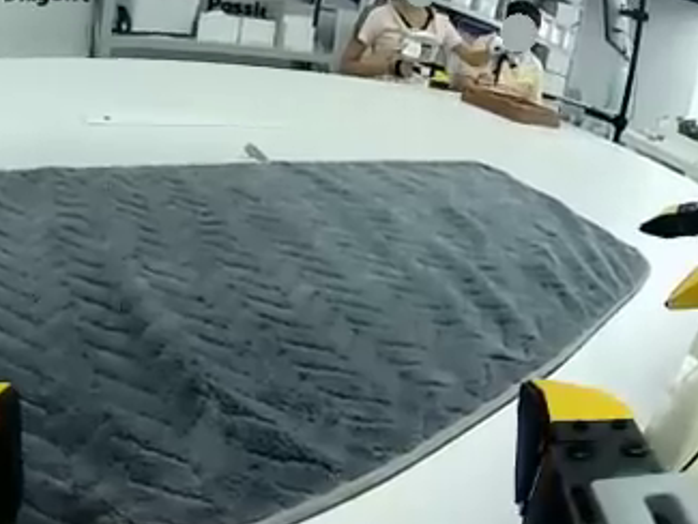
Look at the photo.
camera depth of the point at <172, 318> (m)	0.222
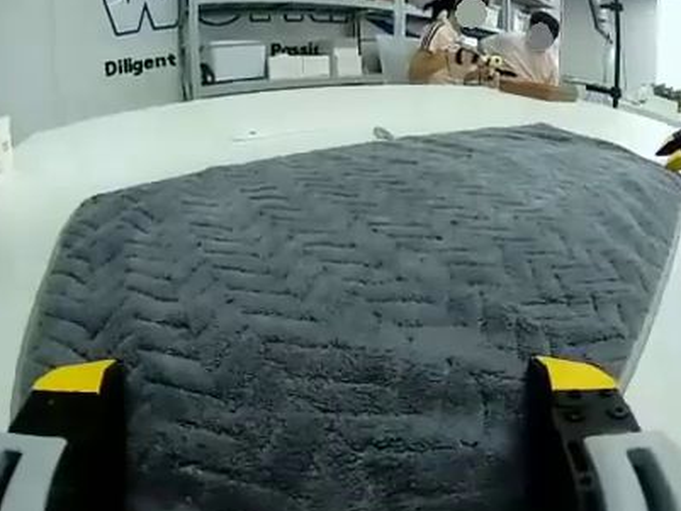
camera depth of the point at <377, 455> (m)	0.094
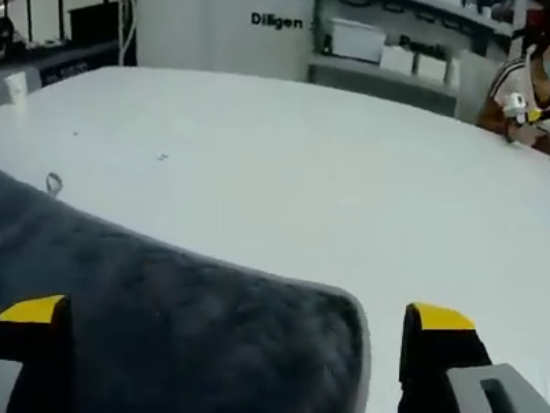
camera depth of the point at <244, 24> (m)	2.179
